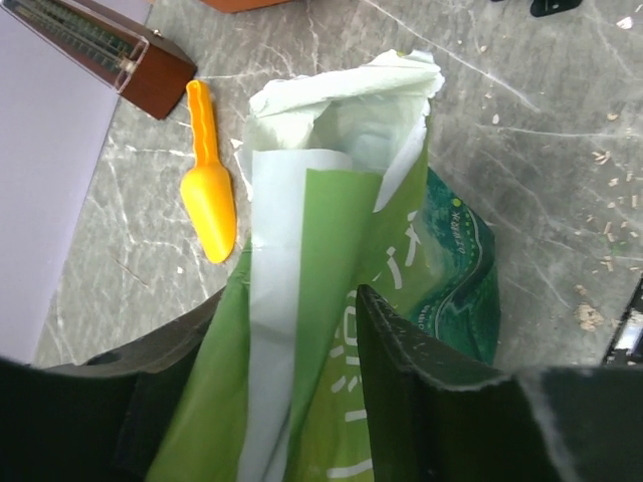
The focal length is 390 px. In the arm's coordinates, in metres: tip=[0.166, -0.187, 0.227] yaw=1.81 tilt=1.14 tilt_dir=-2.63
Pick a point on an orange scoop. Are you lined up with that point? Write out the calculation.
Orange scoop: at (206, 185)
Where the gripper would land if lowered vertically: (442, 307)
Gap right in the image ~ -0.253 m
Gap up in the image ~ 0.138 m
Image right, in the arm's axes = (cos(yaw), sin(yaw)) = (cos(1.81), sin(1.81)) = (-0.237, 0.972)
Image up, in the arm's axes = (-sin(yaw), cos(yaw)) = (-0.972, -0.237)
Move = gap right * image right + gap up * image up = -0.253 * (-0.237, 0.972) + 0.138 * (-0.972, -0.237) = (-0.074, -0.279) m
Goal = tip + move = (0.166, -0.187) + (-0.074, -0.279) = (0.092, -0.466) m
Length of the move = sqrt((-0.074)**2 + (-0.279)**2) = 0.289 m
Lined up (within 0.02 m)? 0.289 >= 0.02, so no
